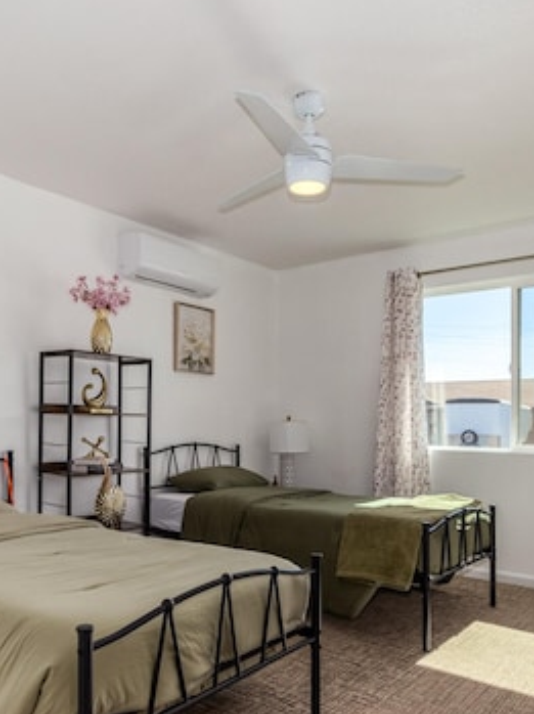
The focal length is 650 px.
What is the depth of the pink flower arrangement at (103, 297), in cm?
415.6
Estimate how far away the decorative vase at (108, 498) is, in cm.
404.7
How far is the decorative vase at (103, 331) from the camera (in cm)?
415.6
